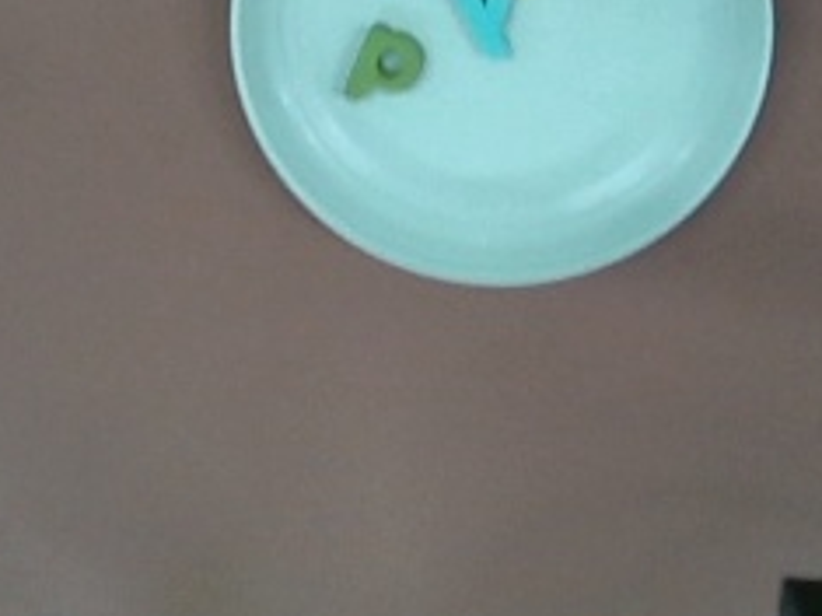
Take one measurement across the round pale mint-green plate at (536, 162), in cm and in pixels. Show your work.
Actual span ≈ 19.7 cm
Edge pixels: (232, 28), (771, 28)
Span in pixels = 771 - 232 = 539 px
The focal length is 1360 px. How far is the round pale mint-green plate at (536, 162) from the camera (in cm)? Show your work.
Distance = focal length * actual span / span in pixels = 1360 * 19.7 / 539 = 49.7 cm
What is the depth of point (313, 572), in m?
0.62
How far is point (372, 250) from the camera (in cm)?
53.5
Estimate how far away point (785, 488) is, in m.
0.59
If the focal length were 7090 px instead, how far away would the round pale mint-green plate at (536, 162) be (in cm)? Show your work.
Distance = focal length * actual span / span in pixels = 7090 * 19.7 / 539 = 259.1 cm
